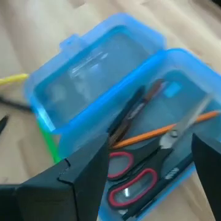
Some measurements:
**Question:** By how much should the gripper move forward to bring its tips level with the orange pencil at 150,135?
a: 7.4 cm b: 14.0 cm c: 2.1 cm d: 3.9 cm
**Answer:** b: 14.0 cm

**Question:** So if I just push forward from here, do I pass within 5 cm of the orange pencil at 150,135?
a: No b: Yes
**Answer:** a: No

